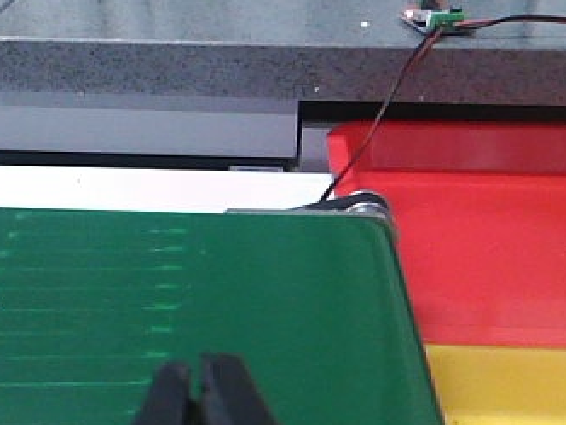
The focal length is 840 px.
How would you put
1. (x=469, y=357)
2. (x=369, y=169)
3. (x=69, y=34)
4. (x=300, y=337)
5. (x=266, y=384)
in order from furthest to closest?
(x=369, y=169)
(x=69, y=34)
(x=469, y=357)
(x=300, y=337)
(x=266, y=384)

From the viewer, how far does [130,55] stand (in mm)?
547

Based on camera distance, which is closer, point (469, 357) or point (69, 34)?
point (469, 357)

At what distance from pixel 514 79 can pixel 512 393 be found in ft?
0.81

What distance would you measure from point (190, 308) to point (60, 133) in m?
0.30

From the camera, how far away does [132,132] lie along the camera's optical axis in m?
0.59

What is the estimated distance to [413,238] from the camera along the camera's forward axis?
0.52 metres

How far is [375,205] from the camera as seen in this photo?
40.6 centimetres

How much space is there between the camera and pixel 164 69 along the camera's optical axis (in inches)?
21.72

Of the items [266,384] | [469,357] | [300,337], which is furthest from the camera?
[469,357]

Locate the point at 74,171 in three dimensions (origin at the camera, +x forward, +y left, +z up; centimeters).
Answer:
(58.6, 14.9, 2.9)

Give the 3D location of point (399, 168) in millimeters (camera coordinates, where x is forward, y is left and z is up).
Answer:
(594, -80, 31)

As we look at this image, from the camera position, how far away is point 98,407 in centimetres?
27.4

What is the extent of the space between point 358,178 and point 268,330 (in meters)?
0.24

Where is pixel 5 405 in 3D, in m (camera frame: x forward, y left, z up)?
(0.271, 0.091, -0.064)

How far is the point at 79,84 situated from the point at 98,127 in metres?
0.04

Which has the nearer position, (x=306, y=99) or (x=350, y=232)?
(x=350, y=232)

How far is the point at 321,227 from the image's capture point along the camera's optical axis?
38.4 centimetres

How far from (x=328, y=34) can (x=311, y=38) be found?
0.050ft

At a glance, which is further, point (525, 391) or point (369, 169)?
point (369, 169)

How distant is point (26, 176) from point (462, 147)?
302mm

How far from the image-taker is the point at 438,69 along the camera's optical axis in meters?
0.55

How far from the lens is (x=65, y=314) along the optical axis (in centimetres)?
31.7
